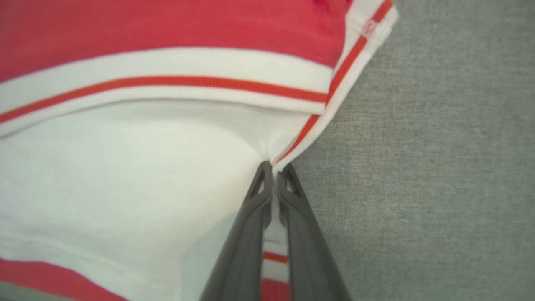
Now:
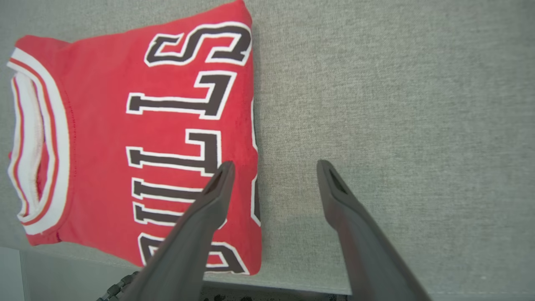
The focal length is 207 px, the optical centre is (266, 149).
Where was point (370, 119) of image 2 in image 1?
[376, 169]
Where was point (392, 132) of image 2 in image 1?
[400, 188]
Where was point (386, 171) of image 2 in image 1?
[386, 234]
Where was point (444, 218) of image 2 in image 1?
[439, 287]
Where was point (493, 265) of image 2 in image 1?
out of view
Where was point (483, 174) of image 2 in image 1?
[490, 243]
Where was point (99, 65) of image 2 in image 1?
out of view
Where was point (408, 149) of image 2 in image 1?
[415, 210]
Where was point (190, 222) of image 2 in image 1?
on the gripper
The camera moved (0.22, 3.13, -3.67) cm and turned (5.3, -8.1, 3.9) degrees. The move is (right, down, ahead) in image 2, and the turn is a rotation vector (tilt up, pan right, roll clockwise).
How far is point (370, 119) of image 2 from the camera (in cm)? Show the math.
Same point in image 1: (376, 169)
Lens distortion: small
Corrected for the turn = (376, 169) rotated by (-5.3, 8.1, -3.9) degrees = (421, 182)
Parallax in y = 182 - 119 = 63 px
Pixels from centre = 182 - 149 = 33 px
Depth = (focal length * move down - pixels from centre * move ahead) / parallax = (207 * 3.13 - 33 * (-3.67)) / 63 = (647.91 - (-121.11)) / 63 = 769.02 / 63 = 12.2 cm
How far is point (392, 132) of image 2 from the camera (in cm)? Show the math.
Same point in image 1: (400, 188)
Lens distortion: small
Corrected for the turn = (400, 188) rotated by (-5.3, 8.1, -3.9) degrees = (453, 202)
Parallax in y = 202 - 132 = 70 px
Pixels from centre = 202 - 149 = 53 px
Depth = (focal length * move down - pixels from centre * move ahead) / parallax = (207 * 3.13 - 53 * (-3.67)) / 70 = (647.91 - (-194.51)) / 70 = 842.42 / 70 = 12.0 cm
